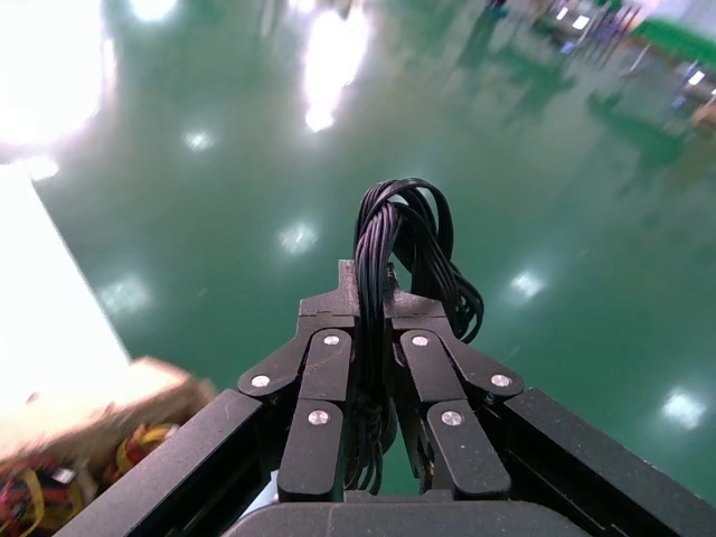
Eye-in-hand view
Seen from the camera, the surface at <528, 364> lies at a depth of 1.92 metres.
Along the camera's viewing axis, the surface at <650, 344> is 2.24 metres out.
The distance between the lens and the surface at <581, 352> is 2.06 metres.
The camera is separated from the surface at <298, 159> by 2.45 metres.
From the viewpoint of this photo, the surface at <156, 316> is 1.56 metres away.
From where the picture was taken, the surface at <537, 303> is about 2.20 metres away.
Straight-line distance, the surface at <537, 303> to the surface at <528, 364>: 0.38 metres.
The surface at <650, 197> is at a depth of 3.38 metres.
